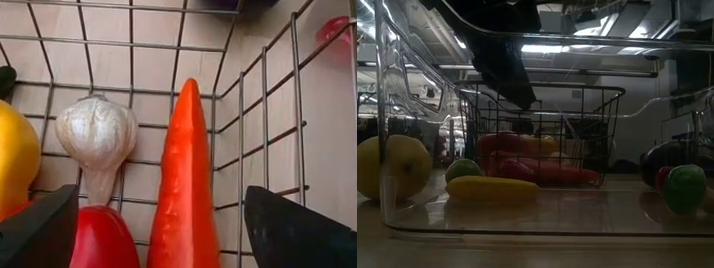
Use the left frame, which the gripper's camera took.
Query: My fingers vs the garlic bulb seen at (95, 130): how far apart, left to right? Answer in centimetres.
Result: left 3.0 centimeters
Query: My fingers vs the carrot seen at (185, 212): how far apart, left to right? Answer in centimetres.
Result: right 1.7 centimeters
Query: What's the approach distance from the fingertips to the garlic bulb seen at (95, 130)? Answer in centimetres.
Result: 8.3 centimeters
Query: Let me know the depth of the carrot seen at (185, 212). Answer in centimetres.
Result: 17.8 centimeters
